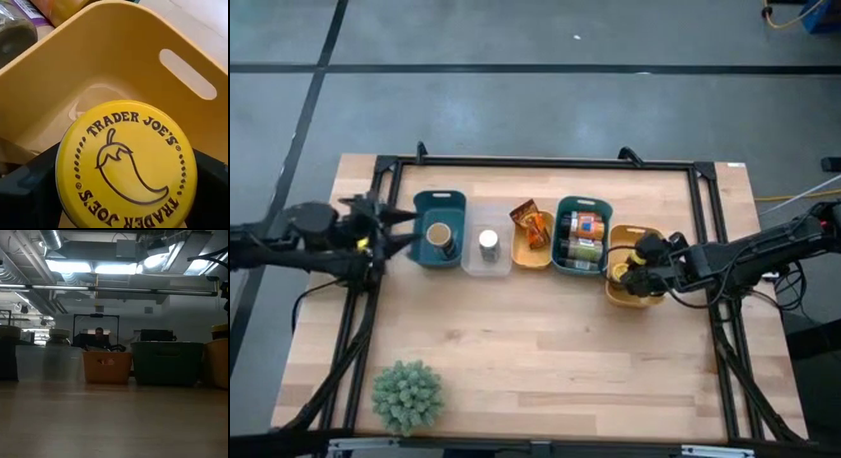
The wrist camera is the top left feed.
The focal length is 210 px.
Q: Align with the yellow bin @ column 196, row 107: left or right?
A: Right
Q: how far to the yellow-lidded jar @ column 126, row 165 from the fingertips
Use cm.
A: Roughly 4cm
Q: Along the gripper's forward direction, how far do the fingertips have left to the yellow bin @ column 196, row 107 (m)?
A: Roughly 0.04m
